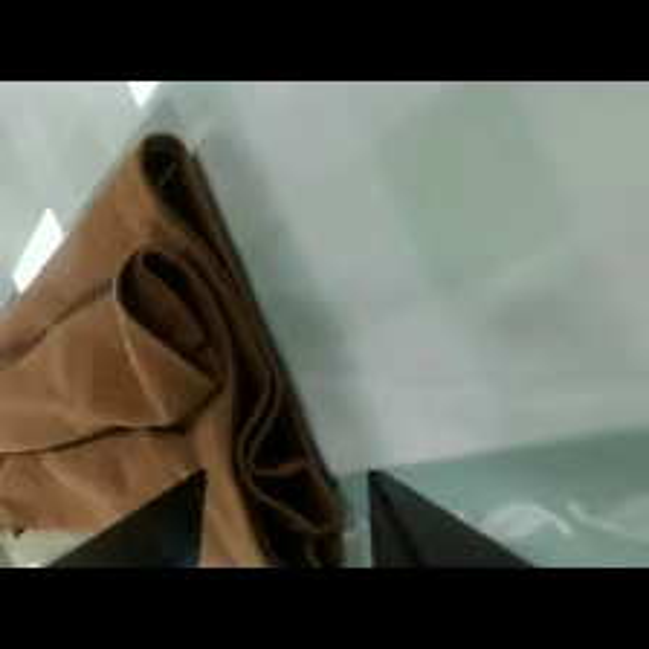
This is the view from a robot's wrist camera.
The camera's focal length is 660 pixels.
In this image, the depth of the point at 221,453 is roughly 23.7 cm.
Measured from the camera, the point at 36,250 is 36.7 cm away.
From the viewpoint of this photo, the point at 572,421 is 16.2 cm away.
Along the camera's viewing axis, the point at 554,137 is 14.2 cm out.
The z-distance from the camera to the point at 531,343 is 16.3 cm.
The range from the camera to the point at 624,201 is 13.6 cm.
